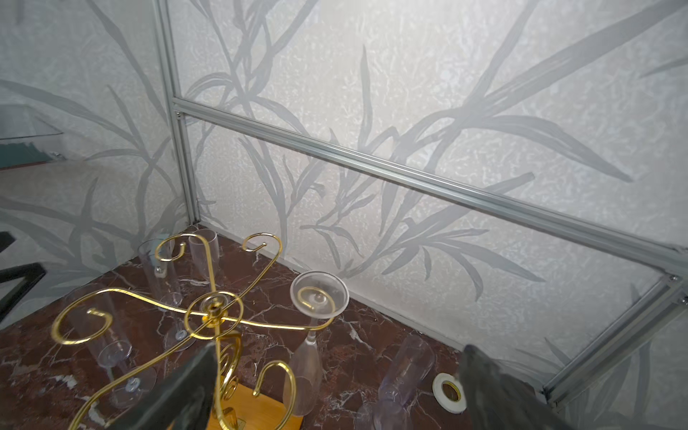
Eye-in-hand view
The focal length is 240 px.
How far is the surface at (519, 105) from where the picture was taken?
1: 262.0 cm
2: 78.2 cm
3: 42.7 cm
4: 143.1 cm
3

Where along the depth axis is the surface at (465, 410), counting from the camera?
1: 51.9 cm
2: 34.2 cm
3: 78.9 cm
1

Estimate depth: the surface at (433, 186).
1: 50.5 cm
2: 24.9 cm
1

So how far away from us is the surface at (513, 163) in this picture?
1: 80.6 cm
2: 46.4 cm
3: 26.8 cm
2

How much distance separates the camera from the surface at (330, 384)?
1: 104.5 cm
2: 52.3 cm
2

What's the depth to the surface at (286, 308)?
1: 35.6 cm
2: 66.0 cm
2

